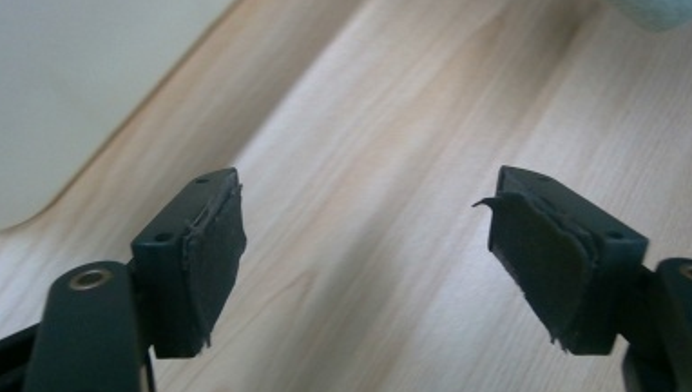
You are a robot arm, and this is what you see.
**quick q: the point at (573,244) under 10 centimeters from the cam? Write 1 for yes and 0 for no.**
1

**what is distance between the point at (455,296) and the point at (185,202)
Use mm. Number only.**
105

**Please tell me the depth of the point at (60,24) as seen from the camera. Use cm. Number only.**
9.8

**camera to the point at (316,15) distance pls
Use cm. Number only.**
17.3

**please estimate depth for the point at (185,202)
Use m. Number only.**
0.085

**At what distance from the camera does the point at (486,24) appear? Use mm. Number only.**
181

